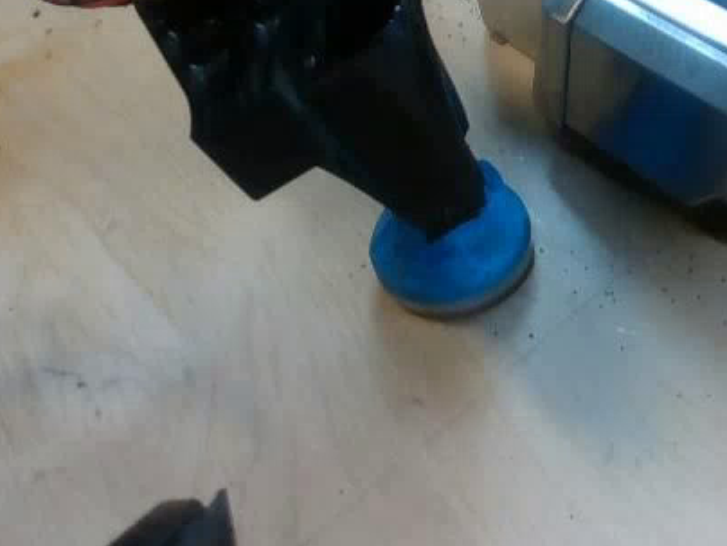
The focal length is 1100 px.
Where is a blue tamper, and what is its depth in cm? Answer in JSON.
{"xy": [457, 262], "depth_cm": 32.5}
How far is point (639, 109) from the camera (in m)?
0.320
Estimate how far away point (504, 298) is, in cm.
33.7
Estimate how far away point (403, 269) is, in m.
0.330
